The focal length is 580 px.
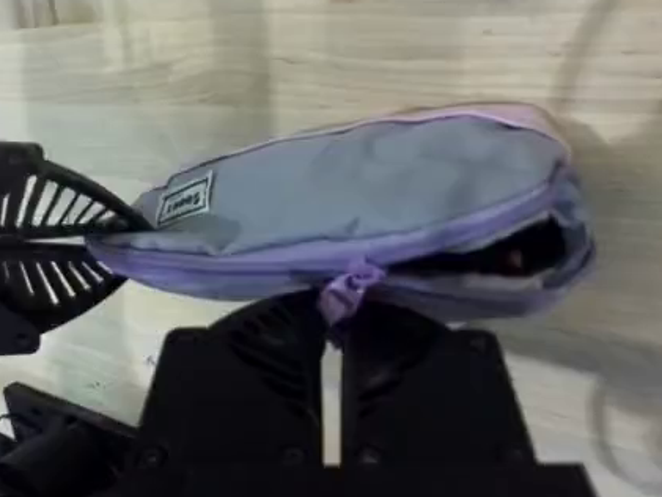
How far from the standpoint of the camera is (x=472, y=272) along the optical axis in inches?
8.05

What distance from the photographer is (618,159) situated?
0.224m

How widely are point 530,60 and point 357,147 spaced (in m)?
0.076

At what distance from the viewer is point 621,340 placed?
243 millimetres

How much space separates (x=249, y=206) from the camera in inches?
9.10

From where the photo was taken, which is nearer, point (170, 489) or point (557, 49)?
point (170, 489)

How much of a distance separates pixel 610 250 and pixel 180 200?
0.187 m

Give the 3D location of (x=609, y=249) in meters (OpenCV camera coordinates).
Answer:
(0.113, 0.000, 0.235)

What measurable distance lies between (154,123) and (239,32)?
8.2 centimetres

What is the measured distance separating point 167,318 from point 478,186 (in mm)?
251

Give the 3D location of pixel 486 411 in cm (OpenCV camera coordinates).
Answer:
(3.3, 3.4, 12.1)

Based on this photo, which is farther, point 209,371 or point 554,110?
point 554,110

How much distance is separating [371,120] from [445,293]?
9.5cm

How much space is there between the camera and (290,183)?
22.8 cm

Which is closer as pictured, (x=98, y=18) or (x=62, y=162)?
(x=98, y=18)

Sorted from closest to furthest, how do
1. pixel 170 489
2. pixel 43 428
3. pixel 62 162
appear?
1. pixel 170 489
2. pixel 62 162
3. pixel 43 428

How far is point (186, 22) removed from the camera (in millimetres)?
304

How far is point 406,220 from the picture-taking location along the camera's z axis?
20.1 centimetres

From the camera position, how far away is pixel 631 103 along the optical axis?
0.708 ft

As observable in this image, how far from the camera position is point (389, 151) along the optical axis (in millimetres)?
218

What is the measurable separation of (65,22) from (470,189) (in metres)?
0.280

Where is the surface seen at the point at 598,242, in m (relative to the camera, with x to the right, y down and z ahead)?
(0.109, -0.002, 0.236)

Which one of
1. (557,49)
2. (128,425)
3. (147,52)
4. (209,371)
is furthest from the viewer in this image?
(128,425)
